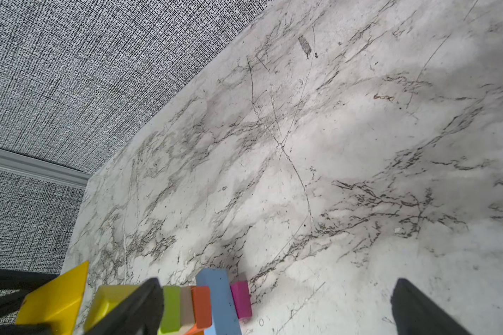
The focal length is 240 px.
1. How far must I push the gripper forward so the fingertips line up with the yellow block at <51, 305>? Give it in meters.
0.031 meters.
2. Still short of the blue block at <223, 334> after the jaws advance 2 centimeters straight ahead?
Yes.
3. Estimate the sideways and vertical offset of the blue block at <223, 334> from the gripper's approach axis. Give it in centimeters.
Left by 4.4 centimeters; down by 12.2 centimeters.
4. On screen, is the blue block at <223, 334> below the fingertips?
Yes.
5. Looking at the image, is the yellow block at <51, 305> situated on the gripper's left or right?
Left.
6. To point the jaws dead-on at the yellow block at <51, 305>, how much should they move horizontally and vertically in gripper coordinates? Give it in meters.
Left by 0.137 meters; down by 0.053 meters.
